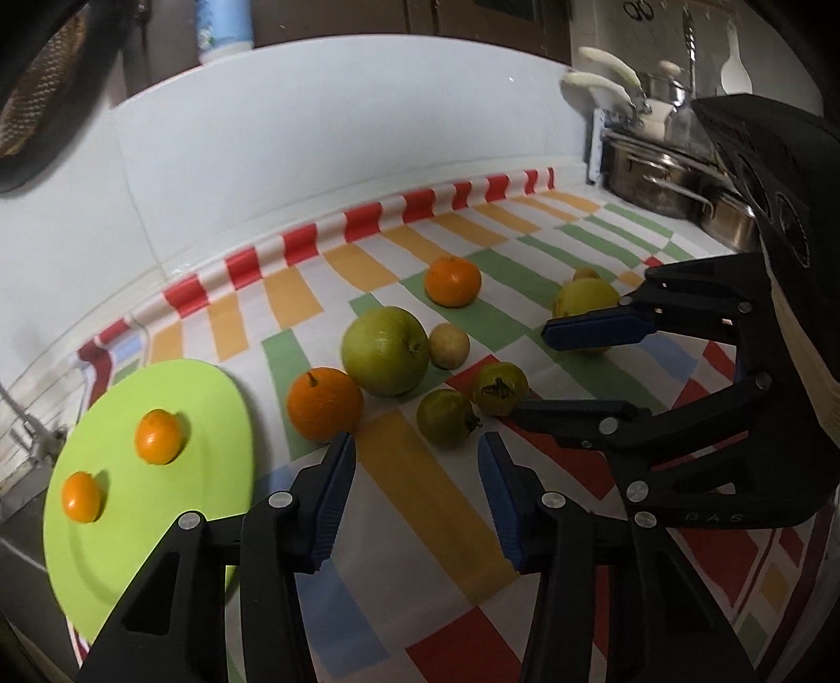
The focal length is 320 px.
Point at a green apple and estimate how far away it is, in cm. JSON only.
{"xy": [386, 342], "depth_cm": 16.1}
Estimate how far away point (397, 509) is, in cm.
13.8
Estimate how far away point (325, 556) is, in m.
0.071
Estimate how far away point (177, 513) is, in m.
0.127
